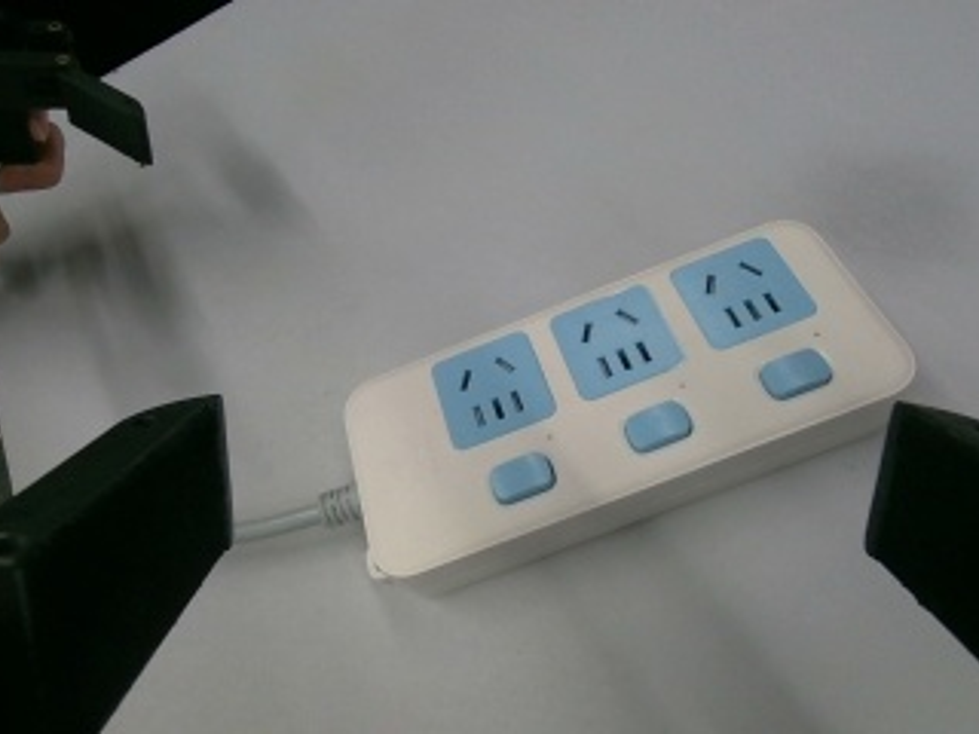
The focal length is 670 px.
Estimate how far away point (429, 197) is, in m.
0.310
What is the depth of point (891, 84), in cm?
27.5
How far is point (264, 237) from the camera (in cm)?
32.7
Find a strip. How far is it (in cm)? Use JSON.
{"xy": [625, 402], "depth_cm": 20.0}
